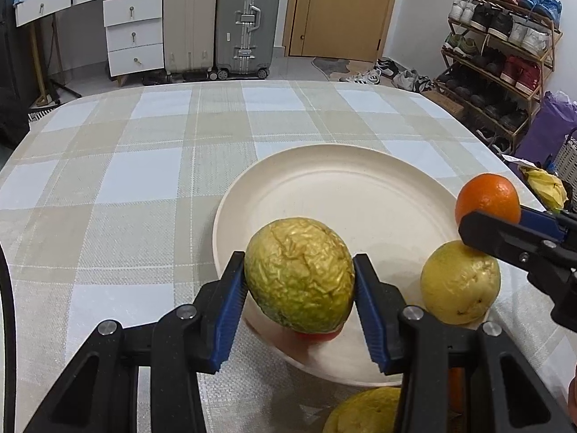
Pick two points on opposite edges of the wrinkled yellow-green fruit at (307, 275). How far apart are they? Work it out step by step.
Real span ~ 4.1 cm
Edges: (245, 275), (354, 275)
Apparent span = 354 - 245 = 109 px
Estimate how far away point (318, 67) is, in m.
2.44
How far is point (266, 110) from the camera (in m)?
0.39
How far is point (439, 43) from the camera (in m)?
2.17
